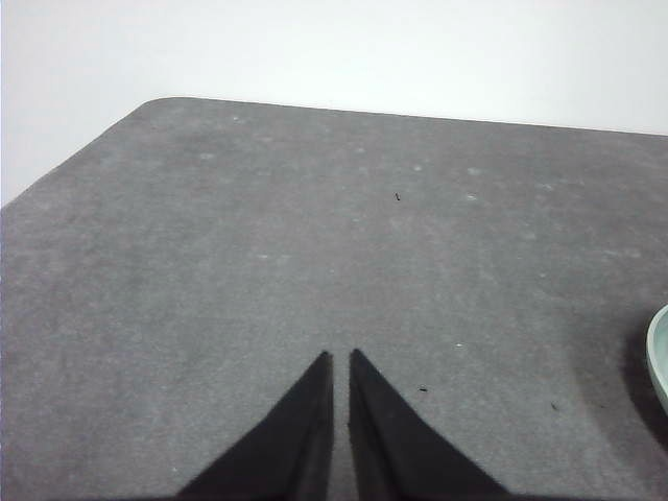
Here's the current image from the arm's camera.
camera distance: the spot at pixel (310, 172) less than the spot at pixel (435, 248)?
No.
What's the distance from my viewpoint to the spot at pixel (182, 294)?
32.4 cm.
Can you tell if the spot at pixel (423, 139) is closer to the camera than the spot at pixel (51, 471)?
No.
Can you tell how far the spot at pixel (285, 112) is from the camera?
67.9 cm.
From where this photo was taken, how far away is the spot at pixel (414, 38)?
64.7 cm.
